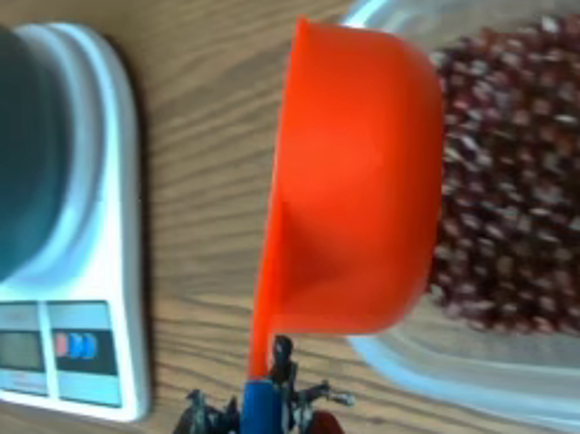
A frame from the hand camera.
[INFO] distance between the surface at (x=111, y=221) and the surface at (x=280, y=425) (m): 0.317
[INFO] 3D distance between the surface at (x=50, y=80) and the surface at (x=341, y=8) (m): 0.160
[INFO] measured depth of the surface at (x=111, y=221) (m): 0.388
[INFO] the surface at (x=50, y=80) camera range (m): 0.384
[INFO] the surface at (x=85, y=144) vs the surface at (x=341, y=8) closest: surface at (x=341, y=8)
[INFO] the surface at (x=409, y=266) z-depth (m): 0.135
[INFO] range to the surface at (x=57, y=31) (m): 0.414
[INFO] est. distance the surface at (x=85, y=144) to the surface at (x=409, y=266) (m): 0.281
